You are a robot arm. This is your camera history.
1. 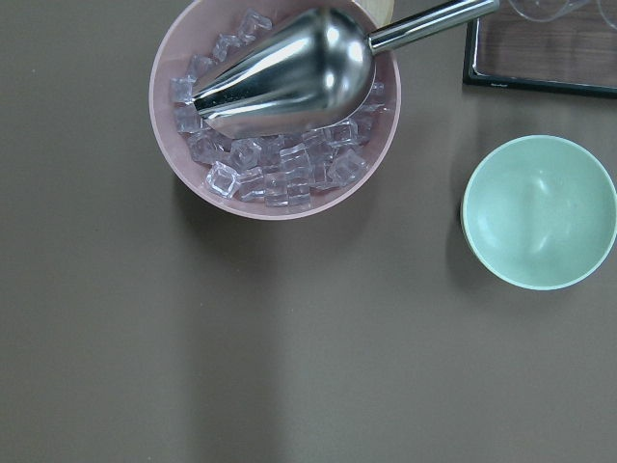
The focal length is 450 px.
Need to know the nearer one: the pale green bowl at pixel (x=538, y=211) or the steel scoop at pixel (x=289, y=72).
the steel scoop
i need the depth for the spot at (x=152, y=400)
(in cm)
43.7 cm
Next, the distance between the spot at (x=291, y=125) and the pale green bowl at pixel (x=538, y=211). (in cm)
25.6 cm
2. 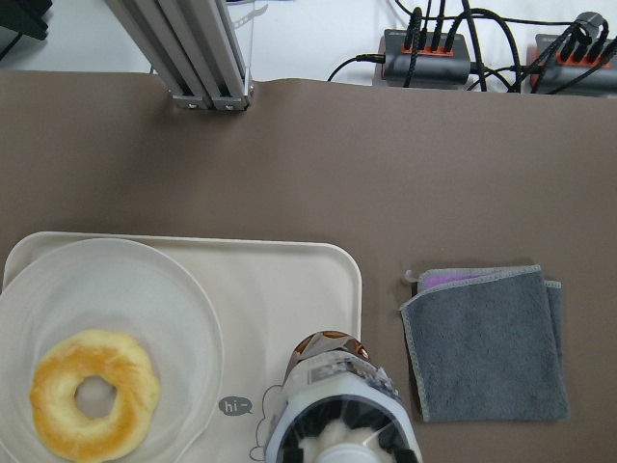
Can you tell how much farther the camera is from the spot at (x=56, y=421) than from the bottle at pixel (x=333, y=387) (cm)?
16.0 cm
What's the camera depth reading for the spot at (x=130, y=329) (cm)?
38.3 cm
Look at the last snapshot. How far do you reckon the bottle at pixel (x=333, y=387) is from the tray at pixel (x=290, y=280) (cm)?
20.4 cm
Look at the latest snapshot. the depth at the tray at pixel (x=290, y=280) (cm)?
39.0 cm
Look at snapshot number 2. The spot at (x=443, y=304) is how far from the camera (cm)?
37.9 cm
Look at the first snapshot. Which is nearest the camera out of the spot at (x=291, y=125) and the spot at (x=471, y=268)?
the spot at (x=291, y=125)
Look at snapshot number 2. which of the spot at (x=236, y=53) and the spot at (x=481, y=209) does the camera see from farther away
the spot at (x=481, y=209)
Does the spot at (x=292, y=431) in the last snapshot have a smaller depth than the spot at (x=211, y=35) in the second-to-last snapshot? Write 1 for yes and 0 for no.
1
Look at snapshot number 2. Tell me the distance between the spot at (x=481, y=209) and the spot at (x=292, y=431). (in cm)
28.8 cm
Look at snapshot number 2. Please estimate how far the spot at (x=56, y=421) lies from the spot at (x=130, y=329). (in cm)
8.6 cm
